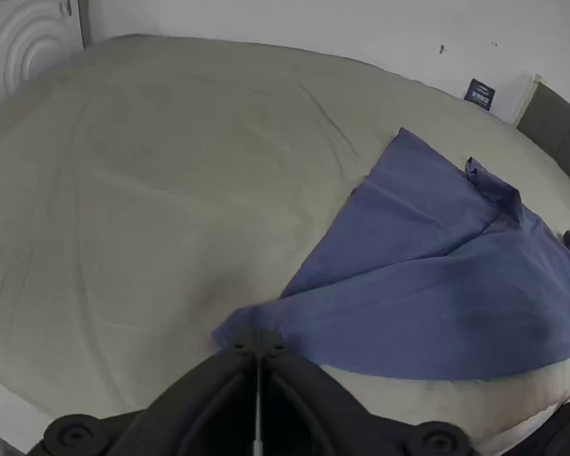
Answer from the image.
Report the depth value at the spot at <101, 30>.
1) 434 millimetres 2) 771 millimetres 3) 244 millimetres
2)
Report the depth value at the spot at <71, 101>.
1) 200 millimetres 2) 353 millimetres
2)
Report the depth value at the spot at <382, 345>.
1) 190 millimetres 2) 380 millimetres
1)
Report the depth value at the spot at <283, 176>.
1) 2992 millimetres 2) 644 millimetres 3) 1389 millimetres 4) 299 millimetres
4)
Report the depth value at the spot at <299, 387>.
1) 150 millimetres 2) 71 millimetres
2)
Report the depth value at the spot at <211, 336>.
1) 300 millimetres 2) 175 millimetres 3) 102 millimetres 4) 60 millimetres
2)
